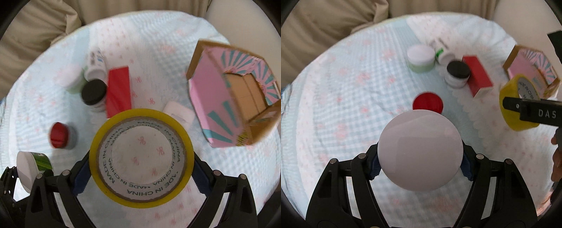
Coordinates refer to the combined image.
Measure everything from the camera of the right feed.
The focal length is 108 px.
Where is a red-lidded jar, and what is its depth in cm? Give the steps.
Position in the image: (427, 104)
Opposite edges: (414, 99), (443, 104)
Size in pixels = √((443 − 414)² + (104 − 99)²) = 29 px
Physical size ≈ 5.1 cm
Distance = focal length × physical size / size in pixels = 108 × 5.1 / 29 = 19.0 cm
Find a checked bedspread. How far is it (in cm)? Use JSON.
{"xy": [351, 88], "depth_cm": 24.7}
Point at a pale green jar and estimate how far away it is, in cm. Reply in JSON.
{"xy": [420, 57], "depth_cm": 23.2}
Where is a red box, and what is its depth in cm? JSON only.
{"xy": [477, 77], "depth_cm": 21.0}
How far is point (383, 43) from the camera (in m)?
0.324
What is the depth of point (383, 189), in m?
0.151
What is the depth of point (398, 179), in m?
0.065
